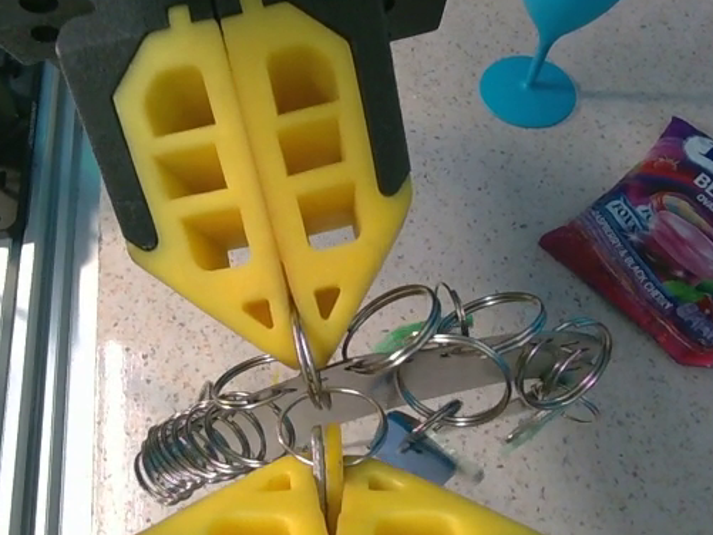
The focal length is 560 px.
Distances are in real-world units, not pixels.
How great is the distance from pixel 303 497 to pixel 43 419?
320 millimetres

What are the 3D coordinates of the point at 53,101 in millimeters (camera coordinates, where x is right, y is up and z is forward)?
(-248, 136, 444)

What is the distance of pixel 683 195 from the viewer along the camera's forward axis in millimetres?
371

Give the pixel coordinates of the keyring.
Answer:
(439, 362)

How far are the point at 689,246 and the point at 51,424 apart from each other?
409 mm

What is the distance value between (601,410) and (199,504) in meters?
0.316

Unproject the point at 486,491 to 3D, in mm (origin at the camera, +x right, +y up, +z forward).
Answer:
(73, -126, 313)

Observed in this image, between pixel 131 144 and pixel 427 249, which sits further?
pixel 427 249

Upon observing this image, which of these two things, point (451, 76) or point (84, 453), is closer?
point (84, 453)

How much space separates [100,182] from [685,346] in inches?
16.12

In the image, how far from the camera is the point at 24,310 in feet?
1.177

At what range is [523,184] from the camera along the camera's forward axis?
40.9cm

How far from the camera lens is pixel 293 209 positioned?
0.317 ft

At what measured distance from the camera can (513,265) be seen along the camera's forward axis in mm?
379

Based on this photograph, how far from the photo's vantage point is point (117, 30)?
89 mm

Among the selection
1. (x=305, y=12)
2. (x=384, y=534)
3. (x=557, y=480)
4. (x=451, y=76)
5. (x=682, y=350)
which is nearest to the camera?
(x=384, y=534)

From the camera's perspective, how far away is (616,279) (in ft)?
1.166

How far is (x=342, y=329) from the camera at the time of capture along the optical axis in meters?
0.104
